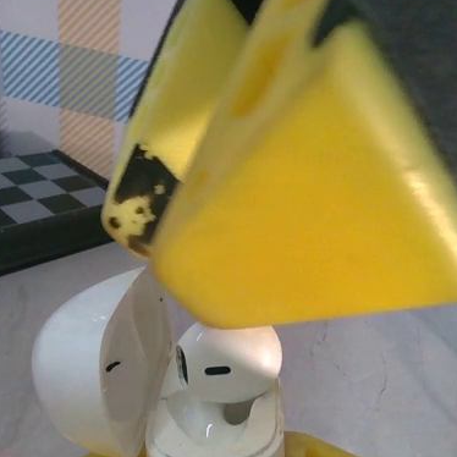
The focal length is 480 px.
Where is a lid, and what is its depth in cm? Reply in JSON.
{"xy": [102, 348], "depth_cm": 6.8}
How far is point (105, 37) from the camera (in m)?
0.631
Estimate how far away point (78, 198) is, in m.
0.532
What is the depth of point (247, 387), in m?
0.069
